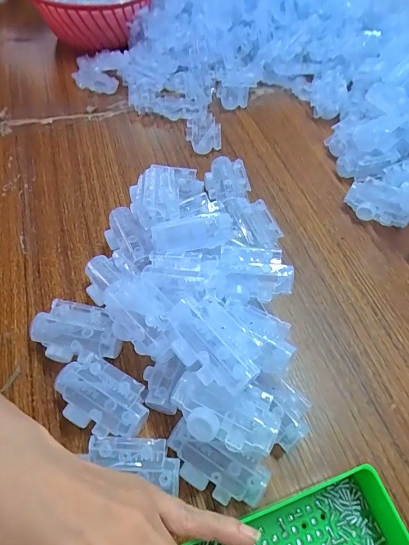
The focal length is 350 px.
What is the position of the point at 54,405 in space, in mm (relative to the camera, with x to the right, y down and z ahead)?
(-116, 102, 271)

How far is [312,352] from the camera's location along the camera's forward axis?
11.99 inches

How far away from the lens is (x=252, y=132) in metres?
0.464

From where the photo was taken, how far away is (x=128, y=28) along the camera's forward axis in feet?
1.667

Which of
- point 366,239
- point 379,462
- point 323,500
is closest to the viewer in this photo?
point 323,500

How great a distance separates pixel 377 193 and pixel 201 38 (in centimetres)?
32.8

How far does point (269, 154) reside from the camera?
1.447 ft

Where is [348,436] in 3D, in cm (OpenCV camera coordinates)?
(11.0, 12.6, 26.9)

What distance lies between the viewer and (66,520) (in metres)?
0.164

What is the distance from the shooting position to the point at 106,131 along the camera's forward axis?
0.442 metres

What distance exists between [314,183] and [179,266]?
234 millimetres

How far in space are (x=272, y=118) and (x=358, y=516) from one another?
0.453m

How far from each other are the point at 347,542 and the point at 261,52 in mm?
579

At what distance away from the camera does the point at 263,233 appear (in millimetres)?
338

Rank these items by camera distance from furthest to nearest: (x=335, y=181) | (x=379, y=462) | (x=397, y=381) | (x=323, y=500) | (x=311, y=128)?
(x=311, y=128) > (x=335, y=181) > (x=397, y=381) > (x=379, y=462) > (x=323, y=500)

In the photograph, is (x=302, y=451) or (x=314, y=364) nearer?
(x=302, y=451)

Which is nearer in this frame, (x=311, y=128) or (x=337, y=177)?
(x=337, y=177)

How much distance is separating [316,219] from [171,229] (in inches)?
6.99

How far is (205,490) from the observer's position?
0.235 m

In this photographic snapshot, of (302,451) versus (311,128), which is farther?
(311,128)

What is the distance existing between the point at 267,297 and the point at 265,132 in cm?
28.1

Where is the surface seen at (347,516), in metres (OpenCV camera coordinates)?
(0.093, 0.159, 0.229)

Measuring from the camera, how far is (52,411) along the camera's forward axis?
271 mm
